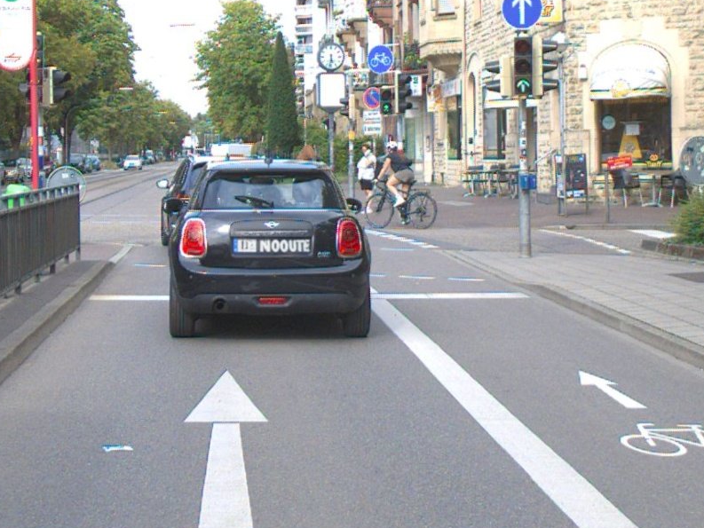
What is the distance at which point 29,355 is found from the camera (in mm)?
10500

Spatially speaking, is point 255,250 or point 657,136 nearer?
point 255,250

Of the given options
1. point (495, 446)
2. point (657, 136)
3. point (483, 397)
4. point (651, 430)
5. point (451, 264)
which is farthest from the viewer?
point (657, 136)

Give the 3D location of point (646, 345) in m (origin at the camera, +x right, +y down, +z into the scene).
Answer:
(2.30, 0.60, 11.43)

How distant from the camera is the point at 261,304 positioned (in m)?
11.2

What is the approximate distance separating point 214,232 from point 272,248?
484 mm

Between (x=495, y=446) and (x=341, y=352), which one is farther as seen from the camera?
(x=341, y=352)

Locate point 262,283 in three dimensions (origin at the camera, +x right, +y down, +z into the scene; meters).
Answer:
(-0.70, 0.15, 11.21)

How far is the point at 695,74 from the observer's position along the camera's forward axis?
1277 inches

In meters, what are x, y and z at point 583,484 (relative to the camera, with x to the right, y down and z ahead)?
(1.06, 0.96, 6.70)

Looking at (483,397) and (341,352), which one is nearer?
(483,397)

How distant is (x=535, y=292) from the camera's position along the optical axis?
1560cm

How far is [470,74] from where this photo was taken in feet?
154

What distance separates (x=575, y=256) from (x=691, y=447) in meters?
12.7

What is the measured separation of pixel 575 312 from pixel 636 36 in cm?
2047

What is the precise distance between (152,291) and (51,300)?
2.39m

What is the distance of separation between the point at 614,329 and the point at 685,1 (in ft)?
70.7

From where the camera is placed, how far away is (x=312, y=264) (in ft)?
37.1

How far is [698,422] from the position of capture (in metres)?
8.35

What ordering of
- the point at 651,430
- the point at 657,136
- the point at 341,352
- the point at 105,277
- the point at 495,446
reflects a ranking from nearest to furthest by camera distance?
the point at 495,446
the point at 651,430
the point at 341,352
the point at 105,277
the point at 657,136

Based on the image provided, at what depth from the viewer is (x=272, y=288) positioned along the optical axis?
11.3m

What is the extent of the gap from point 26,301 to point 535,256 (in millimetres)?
9410

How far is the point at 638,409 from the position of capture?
8.69 metres
